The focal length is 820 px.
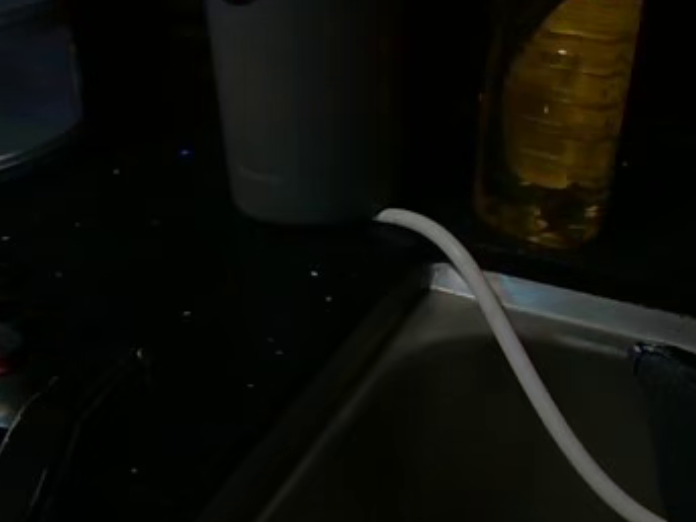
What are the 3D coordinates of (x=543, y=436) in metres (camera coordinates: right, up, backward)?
(0.108, -0.096, -0.454)

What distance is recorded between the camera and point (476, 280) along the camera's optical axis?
1.498 ft

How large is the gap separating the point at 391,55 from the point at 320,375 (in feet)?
0.621

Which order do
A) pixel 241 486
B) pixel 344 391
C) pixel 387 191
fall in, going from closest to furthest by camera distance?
pixel 241 486 → pixel 344 391 → pixel 387 191

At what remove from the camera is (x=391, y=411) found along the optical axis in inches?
17.06

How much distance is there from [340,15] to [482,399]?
223 mm

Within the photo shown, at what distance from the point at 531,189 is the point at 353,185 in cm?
10.4

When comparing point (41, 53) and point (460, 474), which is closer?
point (460, 474)

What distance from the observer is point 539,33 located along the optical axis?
0.444 meters

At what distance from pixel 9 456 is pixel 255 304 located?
34.6cm

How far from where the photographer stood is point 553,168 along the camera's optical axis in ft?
1.539

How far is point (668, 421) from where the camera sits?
10.3 cm

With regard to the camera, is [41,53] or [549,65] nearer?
[549,65]

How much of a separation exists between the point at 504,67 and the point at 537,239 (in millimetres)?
102

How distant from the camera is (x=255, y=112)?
468 mm

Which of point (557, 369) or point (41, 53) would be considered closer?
point (557, 369)

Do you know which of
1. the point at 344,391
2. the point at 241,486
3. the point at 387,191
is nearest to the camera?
the point at 241,486

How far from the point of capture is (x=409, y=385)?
442 millimetres

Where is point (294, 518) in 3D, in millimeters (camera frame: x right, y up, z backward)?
(-24, -114, -364)

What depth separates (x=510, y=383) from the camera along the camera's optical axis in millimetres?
451

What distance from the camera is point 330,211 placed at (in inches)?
19.18

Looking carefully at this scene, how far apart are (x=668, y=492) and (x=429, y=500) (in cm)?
38.9

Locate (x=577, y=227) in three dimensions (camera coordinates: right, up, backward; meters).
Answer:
(0.132, 0.020, -0.473)
